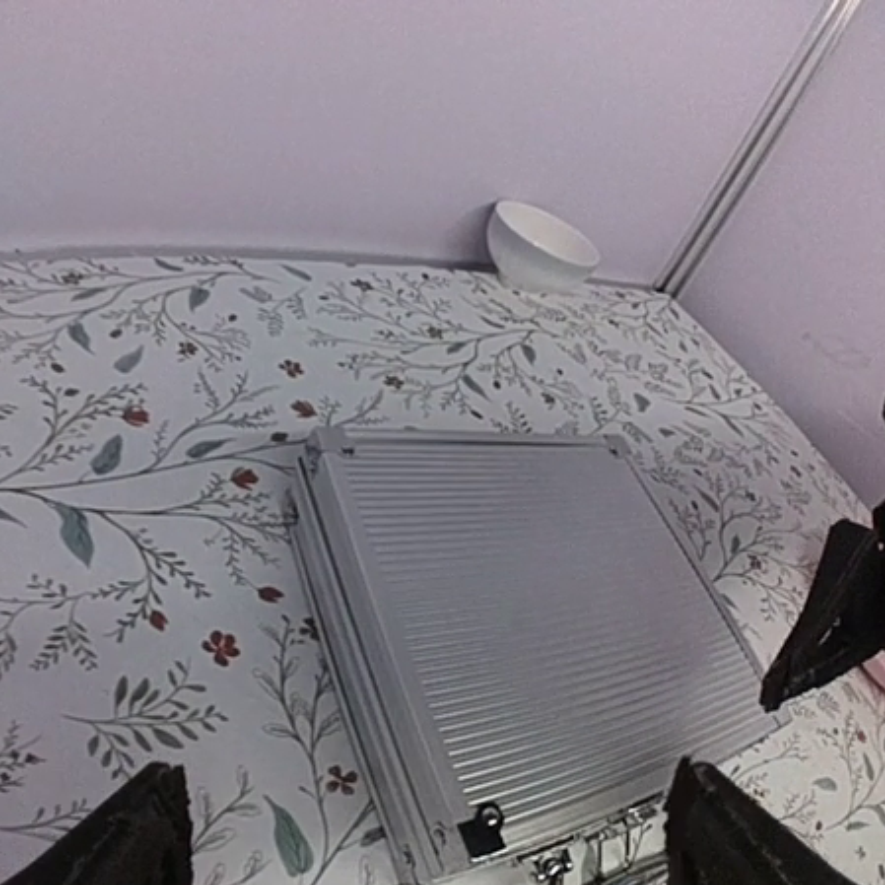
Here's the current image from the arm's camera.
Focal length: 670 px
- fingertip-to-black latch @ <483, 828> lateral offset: 0.019 m right
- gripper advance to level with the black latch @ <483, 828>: 0.070 m
